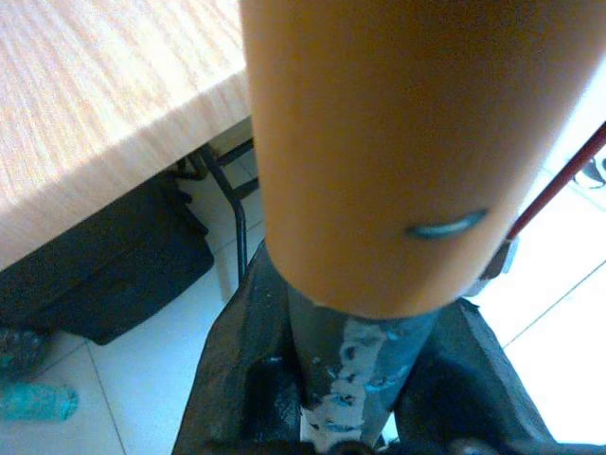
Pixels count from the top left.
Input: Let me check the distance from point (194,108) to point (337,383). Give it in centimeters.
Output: 12.1 cm.
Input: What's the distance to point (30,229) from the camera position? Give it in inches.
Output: 6.0 in.
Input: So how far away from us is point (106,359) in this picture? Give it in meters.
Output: 0.831 m.
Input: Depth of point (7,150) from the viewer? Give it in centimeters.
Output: 14.8 cm.
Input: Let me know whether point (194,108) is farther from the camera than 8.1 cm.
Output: Yep.
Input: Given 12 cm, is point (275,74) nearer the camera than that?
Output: Yep.
